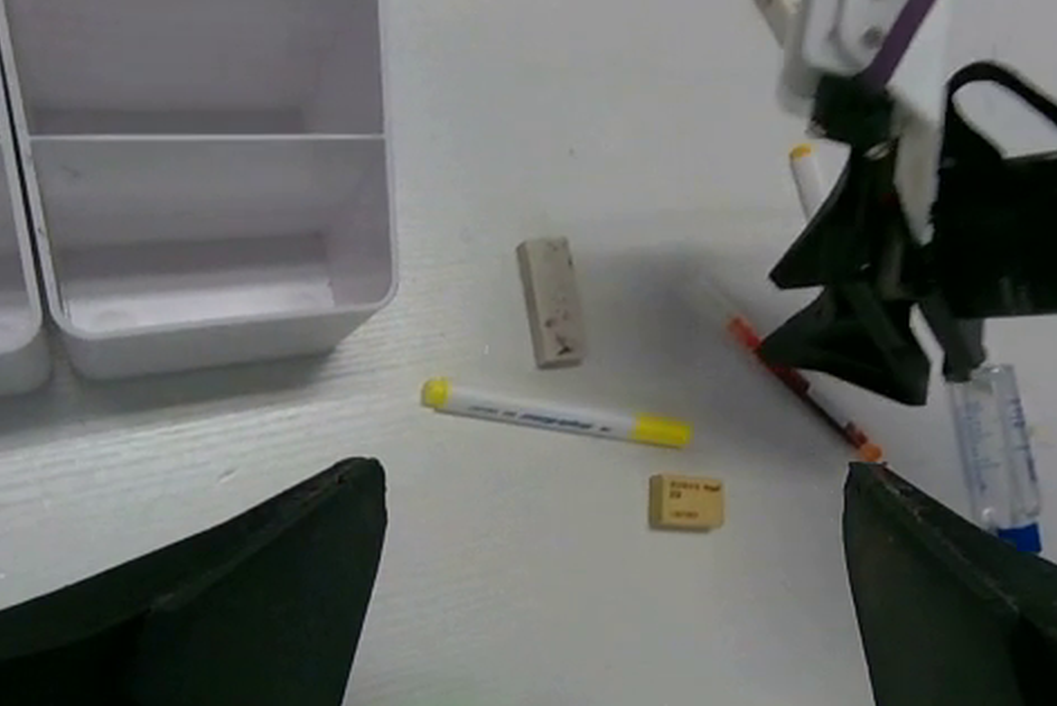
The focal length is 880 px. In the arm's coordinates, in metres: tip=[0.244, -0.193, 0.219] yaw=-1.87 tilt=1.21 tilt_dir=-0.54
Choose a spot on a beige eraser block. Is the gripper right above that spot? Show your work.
Beige eraser block: at (681, 500)
Where the gripper would land: (324, 549)
Error right in the picture ≈ 0.149 m
Error up in the picture ≈ 0.027 m
Picture right, in the arm's axes = (cos(yaw), sin(yaw)) = (cos(-1.87), sin(-1.87)) = (-0.295, -0.956)
Picture up, in the arm's axes = (-sin(yaw), cos(yaw)) = (0.956, -0.295)
Move = error right * picture right + error up * picture up = 0.149 * (-0.295, -0.956) + 0.027 * (0.956, -0.295) = (-0.018, -0.150) m
New position = tip + move = (0.244, -0.193) + (-0.018, -0.150) = (0.226, -0.343) m
Distance to move = sqrt((-0.018)^2 + (-0.150)^2) = 0.151 m
Lined up (within 0.02 m)? 0.151 >= 0.02, so no
